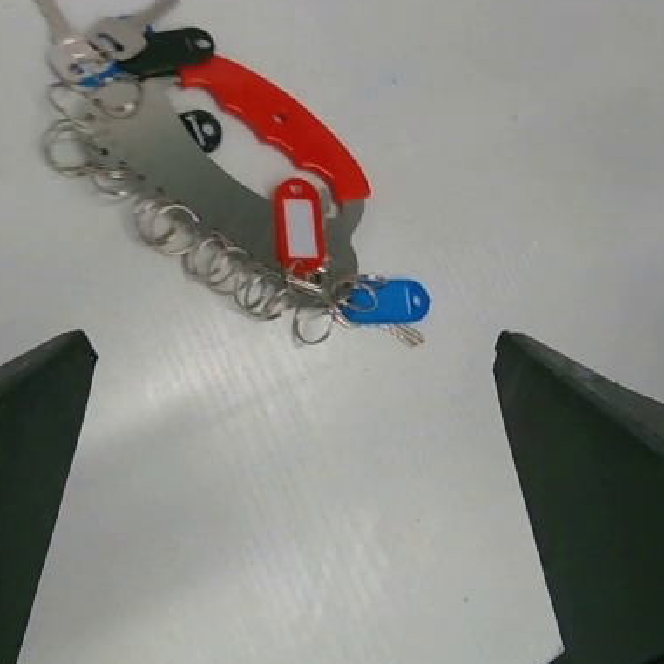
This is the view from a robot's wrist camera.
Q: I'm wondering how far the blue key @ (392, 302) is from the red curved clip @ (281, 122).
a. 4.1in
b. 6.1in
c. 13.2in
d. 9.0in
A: a
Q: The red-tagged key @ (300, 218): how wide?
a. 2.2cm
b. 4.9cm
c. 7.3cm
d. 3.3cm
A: a
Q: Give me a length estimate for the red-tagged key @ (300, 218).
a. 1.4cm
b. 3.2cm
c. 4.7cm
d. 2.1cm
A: c
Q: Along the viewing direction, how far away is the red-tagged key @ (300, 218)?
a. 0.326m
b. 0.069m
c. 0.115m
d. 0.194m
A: a
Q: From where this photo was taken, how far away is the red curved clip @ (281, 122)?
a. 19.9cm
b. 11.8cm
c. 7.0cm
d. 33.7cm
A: d
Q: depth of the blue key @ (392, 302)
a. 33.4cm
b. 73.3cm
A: a
